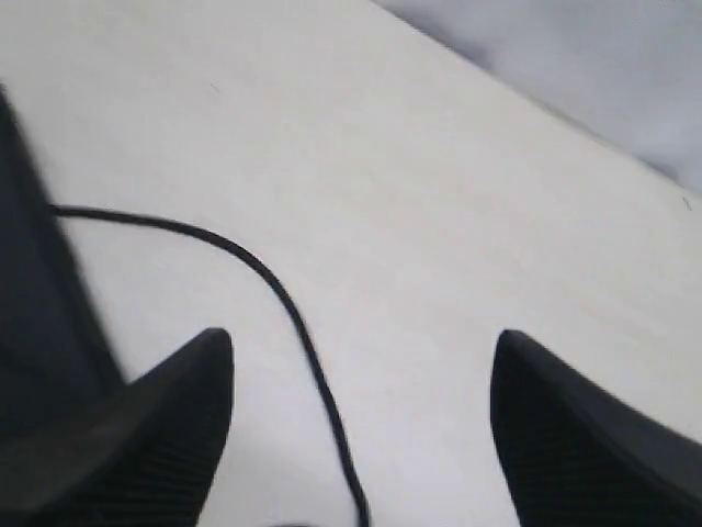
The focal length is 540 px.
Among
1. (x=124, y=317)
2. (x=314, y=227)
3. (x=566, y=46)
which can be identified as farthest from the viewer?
(x=566, y=46)

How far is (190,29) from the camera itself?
42.8 centimetres

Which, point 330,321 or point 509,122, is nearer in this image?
point 330,321

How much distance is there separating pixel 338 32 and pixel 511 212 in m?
0.22

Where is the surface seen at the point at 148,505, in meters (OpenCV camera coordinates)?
(-0.028, 0.036, 0.075)

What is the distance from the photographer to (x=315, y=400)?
1.228 ft

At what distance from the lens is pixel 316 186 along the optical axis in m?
0.42

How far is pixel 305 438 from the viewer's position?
1.200ft

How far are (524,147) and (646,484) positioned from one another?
46.2 cm

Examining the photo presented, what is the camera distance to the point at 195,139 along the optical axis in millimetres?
402

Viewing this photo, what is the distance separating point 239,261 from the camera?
38.5 centimetres

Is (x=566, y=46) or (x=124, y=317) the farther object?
(x=566, y=46)

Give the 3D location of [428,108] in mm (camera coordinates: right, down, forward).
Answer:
(69, -117, 475)

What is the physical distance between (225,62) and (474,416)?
0.33m

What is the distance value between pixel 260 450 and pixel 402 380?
0.11m

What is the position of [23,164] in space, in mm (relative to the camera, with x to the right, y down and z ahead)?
(-209, -50, 350)

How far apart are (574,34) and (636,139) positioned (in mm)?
136

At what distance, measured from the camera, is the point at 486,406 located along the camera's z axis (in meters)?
0.41

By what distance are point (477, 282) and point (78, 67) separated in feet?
1.12

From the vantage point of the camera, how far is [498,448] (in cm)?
11.5

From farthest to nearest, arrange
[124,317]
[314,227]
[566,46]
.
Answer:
[566,46], [314,227], [124,317]

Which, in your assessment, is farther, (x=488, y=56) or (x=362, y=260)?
(x=488, y=56)

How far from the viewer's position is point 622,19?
0.43 metres
